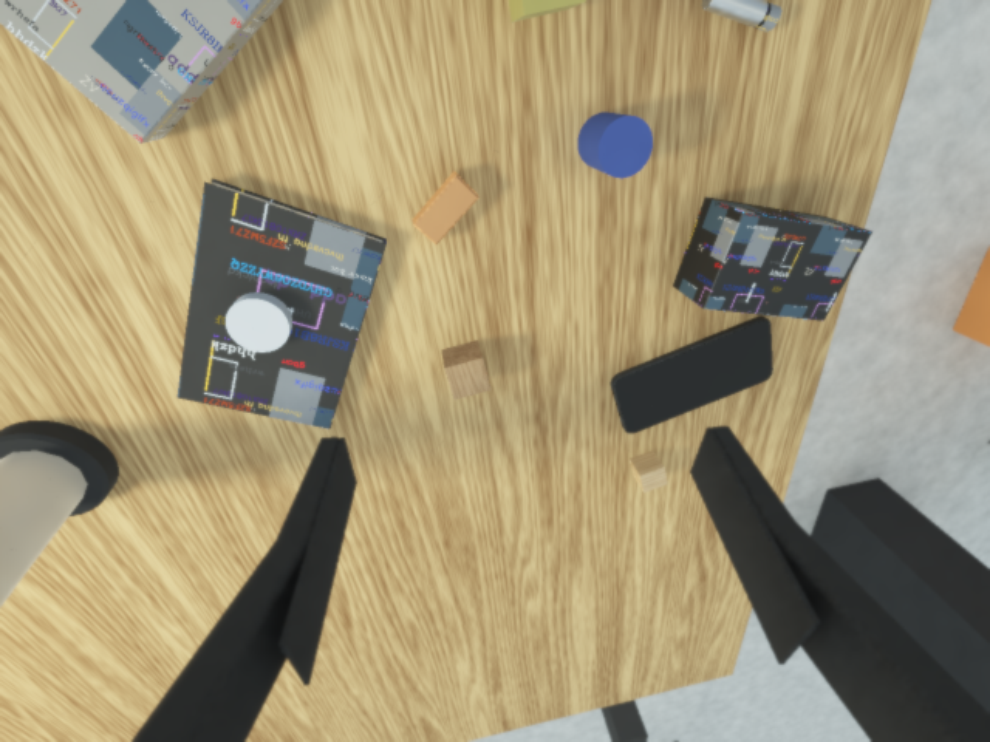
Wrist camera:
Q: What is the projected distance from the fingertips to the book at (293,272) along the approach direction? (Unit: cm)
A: 24.4cm
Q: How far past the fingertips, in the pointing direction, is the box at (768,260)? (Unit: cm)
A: 25.3cm
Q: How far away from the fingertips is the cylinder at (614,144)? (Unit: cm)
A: 26.6cm
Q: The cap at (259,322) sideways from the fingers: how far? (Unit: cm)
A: left: 16.6cm
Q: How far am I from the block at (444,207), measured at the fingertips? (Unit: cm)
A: 26.3cm
